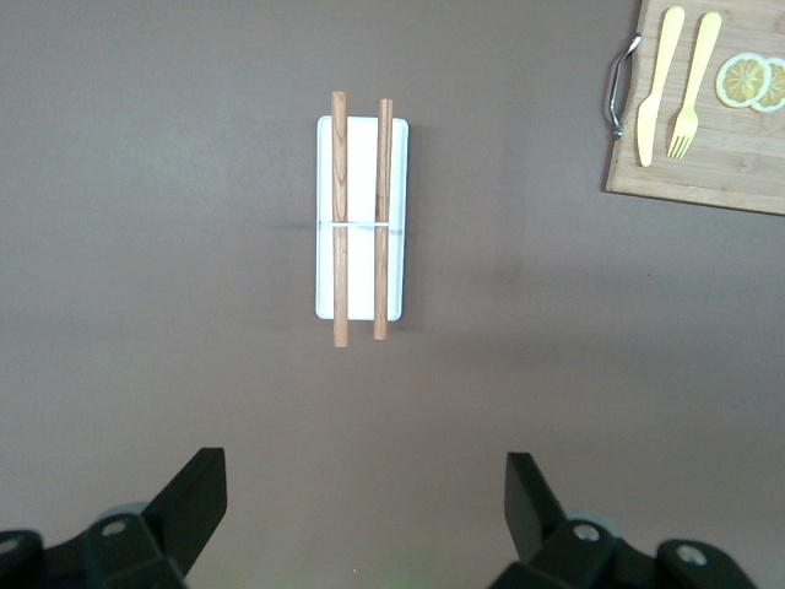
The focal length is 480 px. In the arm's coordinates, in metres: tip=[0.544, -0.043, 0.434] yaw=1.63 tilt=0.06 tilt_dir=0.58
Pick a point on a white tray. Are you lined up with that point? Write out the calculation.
White tray: pixel (366, 221)
Spot straight below the gripper: (376, 312)
Offset right in the picture ~ -0.010 m
Offset up in the picture ~ 0.096 m
Picture right, in the arm's axes = (cos(yaw), sin(yaw)) = (cos(1.63), sin(1.63)) = (-0.059, 0.998)
Picture up, in the arm's axes = (-sin(yaw), cos(yaw)) = (-0.998, -0.059)
Move = offset right * picture right + offset up * picture up = -0.010 * (-0.059, 0.998) + 0.096 * (-0.998, -0.059) = (-0.095, -0.016) m
Target = tip + move = (0.544, -0.043) + (-0.095, -0.016) = (0.449, -0.059) m
Distance to move = sqrt((-0.095)**2 + (-0.016)**2) = 0.096 m
Lined up (within 0.02 m)? 0.096 >= 0.02, so no
